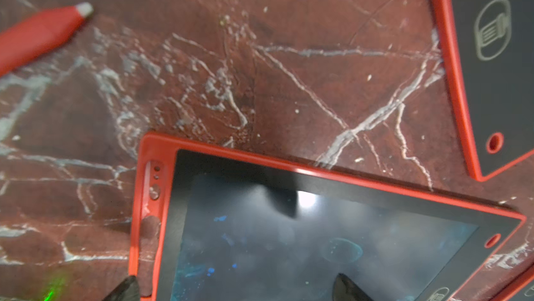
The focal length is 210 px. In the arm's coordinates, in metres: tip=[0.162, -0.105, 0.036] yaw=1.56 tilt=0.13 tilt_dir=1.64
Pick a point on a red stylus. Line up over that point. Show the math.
Red stylus: at (6, 54)
Going straight down, the gripper lands at: (230, 242)
Offset right in the picture ≈ -0.074 m
Offset up in the picture ≈ 0.086 m
Picture right, in the arm's axes = (cos(yaw), sin(yaw)) = (cos(1.56), sin(1.56)) = (0.011, 1.000)
Picture up, in the arm's axes = (-sin(yaw), cos(yaw)) = (-1.000, 0.011)
Move = offset right × picture right + offset up × picture up = -0.074 × (0.011, 1.000) + 0.086 × (-1.000, 0.011) = (-0.087, -0.073) m
Goal = tip + move = (0.162, -0.105) + (-0.087, -0.073) = (0.075, -0.178) m
Distance to move = √((-0.087)² + (-0.073)²) = 0.114 m
Lined up before the move (within 0.02 m)? 0.114 ≥ 0.02, so no
